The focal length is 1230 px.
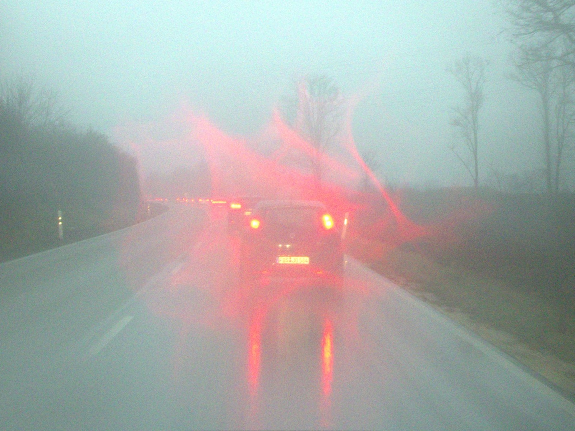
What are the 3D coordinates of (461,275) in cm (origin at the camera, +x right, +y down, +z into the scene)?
(339, 116, 2407)

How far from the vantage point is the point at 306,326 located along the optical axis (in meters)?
18.6

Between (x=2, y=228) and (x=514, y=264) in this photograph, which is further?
(x=2, y=228)

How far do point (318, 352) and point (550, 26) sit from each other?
49.7ft

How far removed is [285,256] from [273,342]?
130 centimetres

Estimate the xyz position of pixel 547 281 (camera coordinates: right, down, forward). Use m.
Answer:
(6.31, 1.58, 29.97)

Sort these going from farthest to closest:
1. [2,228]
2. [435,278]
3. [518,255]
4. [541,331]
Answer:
[2,228]
[518,255]
[435,278]
[541,331]

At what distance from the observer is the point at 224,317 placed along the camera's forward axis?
18.4 meters

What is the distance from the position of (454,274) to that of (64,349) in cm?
1290

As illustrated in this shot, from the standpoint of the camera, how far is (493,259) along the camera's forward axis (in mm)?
36364

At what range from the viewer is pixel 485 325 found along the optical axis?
1513cm

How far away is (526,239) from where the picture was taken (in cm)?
3493

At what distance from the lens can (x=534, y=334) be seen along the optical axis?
13.6m

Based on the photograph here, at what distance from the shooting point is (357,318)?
18545 mm

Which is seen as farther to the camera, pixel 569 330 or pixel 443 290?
pixel 443 290

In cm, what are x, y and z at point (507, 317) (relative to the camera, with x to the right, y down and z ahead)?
(269, 124, 1510)

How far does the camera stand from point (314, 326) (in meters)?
18.6

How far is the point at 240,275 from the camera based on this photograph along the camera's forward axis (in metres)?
18.5

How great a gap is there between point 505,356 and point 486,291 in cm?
804

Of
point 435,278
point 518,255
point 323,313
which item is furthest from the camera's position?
point 518,255

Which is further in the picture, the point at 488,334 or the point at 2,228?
the point at 2,228

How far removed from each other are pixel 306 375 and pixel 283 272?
159 cm

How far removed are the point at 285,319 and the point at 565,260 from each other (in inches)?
554
